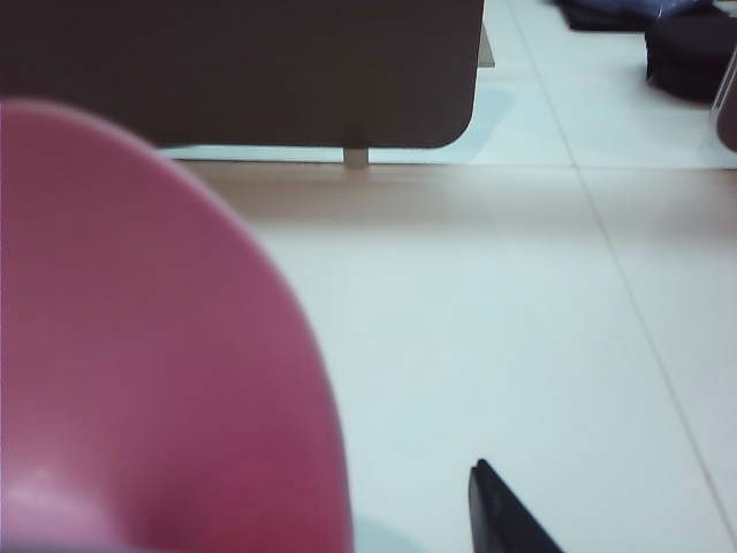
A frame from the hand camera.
pixel [233, 123] z distance from camera:
477 mm.
closest to lens, pixel [703, 244] or pixel [674, 363]:
Pixel [674, 363].
pixel [531, 72] distance to camera:
687 mm.
